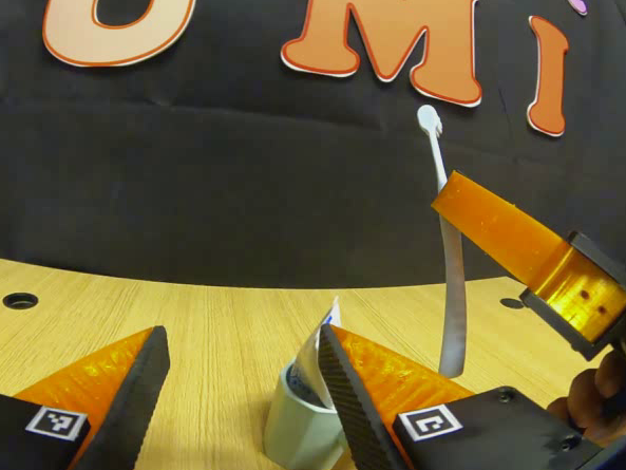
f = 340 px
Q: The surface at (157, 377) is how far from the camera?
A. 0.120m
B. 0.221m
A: A. 0.120m
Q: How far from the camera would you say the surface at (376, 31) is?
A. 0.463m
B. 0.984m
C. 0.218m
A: A. 0.463m
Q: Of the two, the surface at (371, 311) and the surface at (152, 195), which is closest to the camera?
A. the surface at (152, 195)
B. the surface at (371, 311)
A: A. the surface at (152, 195)
